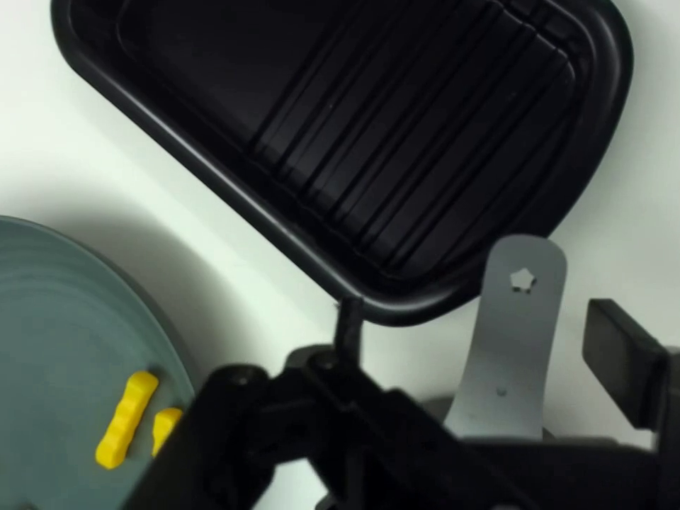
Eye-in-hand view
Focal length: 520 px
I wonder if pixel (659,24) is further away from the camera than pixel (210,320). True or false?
False.

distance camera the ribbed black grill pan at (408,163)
24 centimetres.

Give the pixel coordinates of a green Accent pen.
The camera can't see the green Accent pen from here.

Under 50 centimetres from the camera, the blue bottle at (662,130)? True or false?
I can't answer that: there isn't a blue bottle in the photo.

